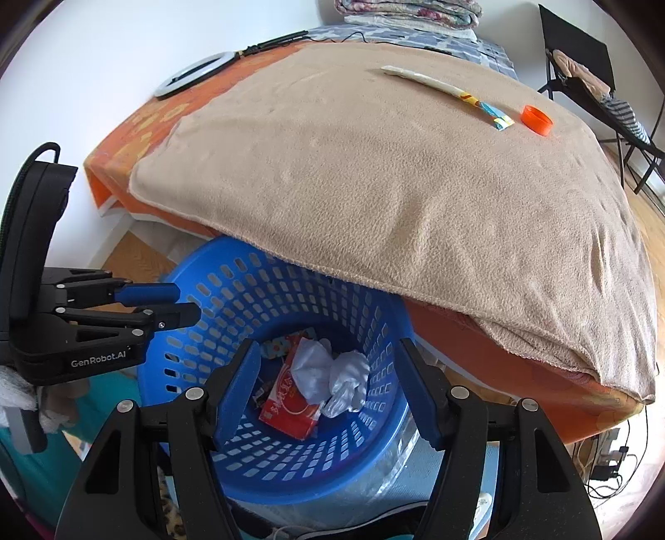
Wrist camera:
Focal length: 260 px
Q: The point at (308,84) — depth, in centimeters?
A: 27.3
Q: Need depth of the point at (497,190) from the camera. Give it in centimeters.
A: 16.1
Q: What is the direct line distance between the point at (166,172) and the point at (144,162), in centimeters?
A: 7.3
